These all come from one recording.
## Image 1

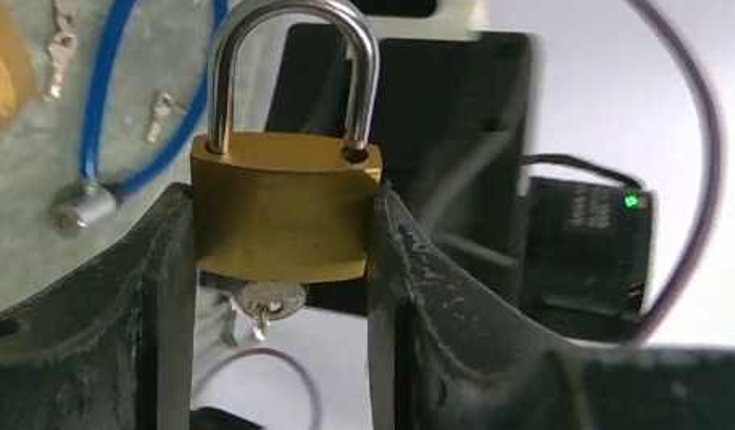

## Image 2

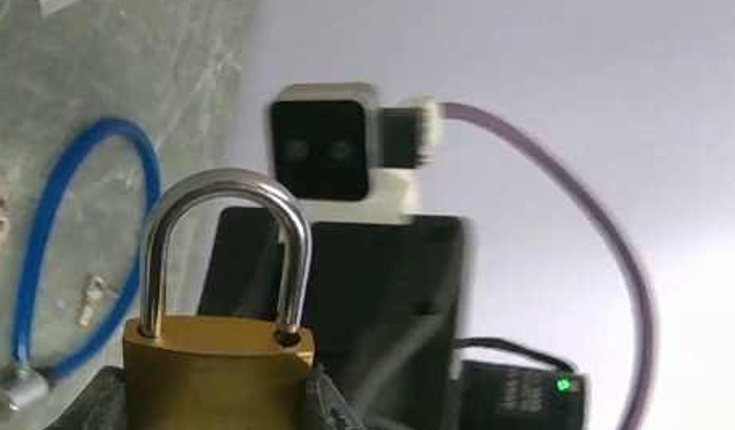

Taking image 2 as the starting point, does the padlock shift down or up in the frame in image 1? up
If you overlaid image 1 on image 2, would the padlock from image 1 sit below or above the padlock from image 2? above
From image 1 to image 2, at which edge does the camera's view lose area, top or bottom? bottom
